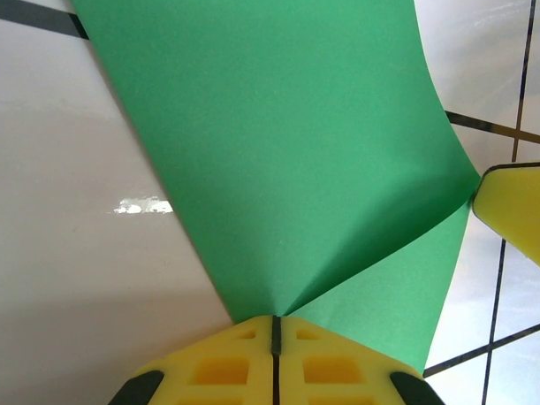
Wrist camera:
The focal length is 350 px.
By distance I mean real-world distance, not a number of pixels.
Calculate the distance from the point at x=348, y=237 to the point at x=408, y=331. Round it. 5 cm
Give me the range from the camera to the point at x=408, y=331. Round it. 13 cm
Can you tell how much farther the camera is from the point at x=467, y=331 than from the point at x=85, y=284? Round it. 8 cm
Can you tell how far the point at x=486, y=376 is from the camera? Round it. 16 cm
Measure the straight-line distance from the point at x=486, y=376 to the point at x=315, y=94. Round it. 16 cm
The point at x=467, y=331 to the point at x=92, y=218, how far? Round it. 16 cm
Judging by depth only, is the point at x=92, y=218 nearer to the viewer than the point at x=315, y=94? Yes
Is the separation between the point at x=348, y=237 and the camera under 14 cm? Yes
